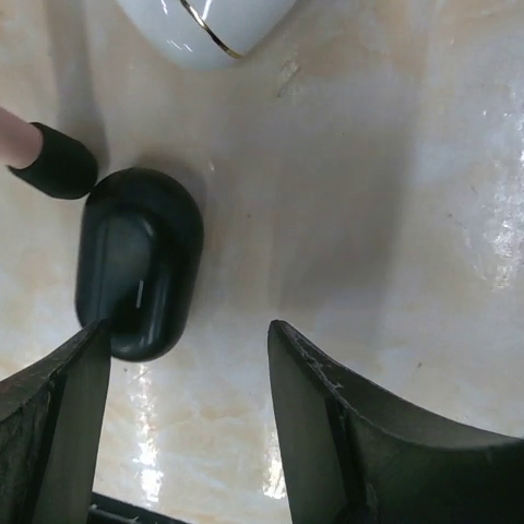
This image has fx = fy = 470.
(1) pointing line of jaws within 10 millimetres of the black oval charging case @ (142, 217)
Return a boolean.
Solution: False
